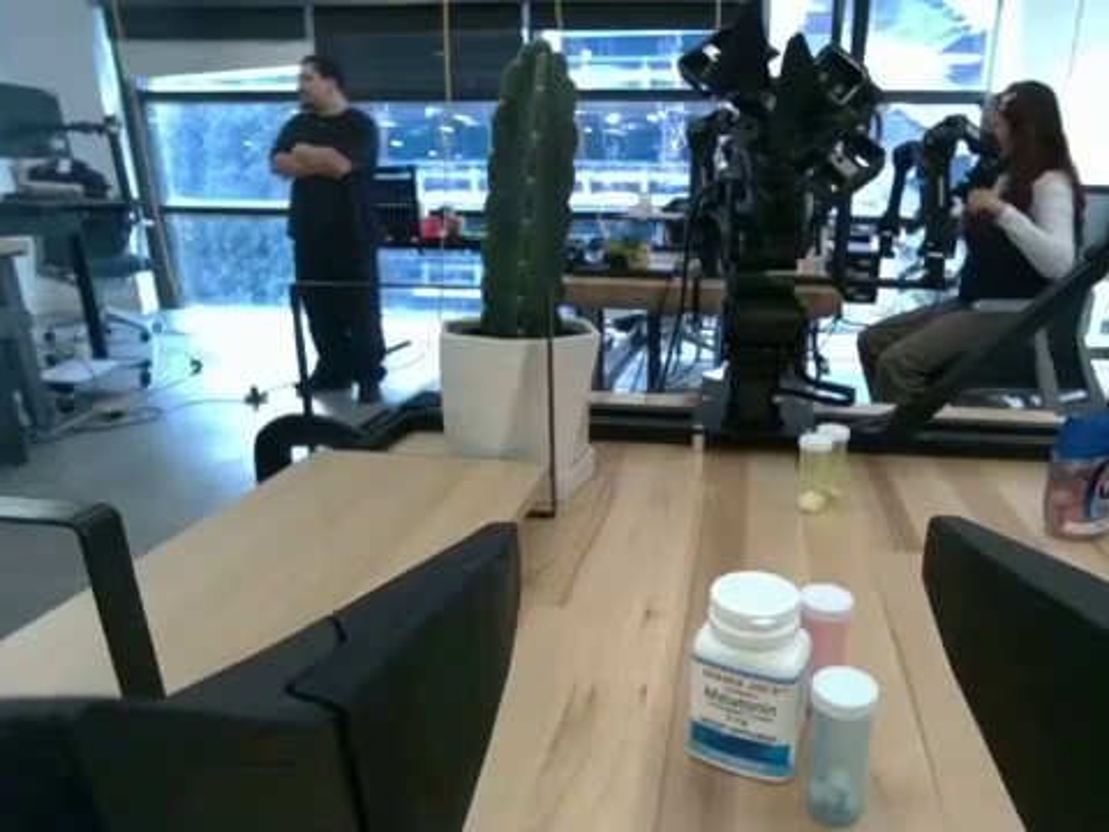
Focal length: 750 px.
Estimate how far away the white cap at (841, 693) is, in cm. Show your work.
Real span: about 2.5 cm
Opposite edges: (812, 693), (876, 693)
Span in pixels = 876 - 812 = 64 px
Distance from the camera = focal length * real span / span in pixels = 750 * 2.5 / 64 = 29.3 cm
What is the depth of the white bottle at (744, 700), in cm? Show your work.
Real span: about 9.0 cm
Opposite edges: (737, 771), (759, 572)
Span in pixels = sqrt((759 - 737)^2 + (771 - 572)^2) = 200 px
Distance from the camera = focal length * real span / span in pixels = 750 * 9.0 / 200 = 33.8 cm
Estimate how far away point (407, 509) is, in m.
0.508
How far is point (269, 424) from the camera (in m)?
0.689
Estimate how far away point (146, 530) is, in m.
2.451
